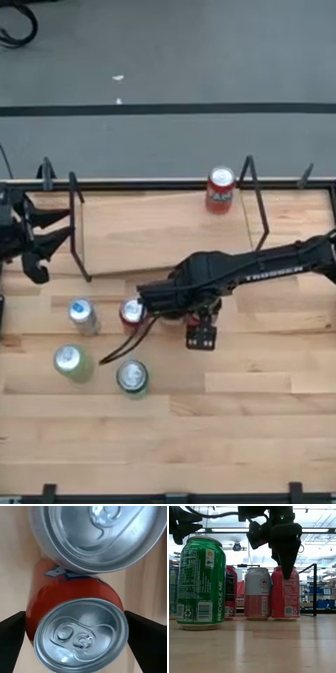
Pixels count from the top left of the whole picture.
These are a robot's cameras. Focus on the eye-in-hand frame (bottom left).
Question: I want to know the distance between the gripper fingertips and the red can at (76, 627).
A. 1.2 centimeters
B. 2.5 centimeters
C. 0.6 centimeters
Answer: B

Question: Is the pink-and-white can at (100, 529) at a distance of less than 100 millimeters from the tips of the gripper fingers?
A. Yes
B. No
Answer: A

